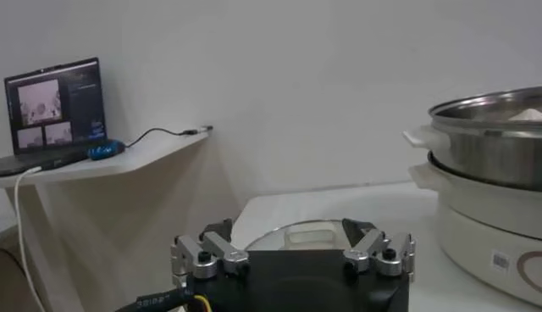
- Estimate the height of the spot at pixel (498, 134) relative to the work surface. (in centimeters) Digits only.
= 20.7
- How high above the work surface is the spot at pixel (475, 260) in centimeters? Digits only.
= 4.1
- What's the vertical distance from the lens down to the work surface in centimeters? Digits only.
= 29.0
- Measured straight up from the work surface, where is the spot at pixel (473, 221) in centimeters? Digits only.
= 9.0
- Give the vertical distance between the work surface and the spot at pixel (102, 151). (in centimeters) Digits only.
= 21.6
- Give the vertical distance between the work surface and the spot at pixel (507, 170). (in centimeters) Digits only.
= 16.7
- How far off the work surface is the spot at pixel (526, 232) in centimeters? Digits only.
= 10.0
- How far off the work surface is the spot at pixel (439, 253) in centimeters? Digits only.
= 0.0
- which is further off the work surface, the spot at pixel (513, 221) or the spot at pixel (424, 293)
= spot at pixel (513, 221)
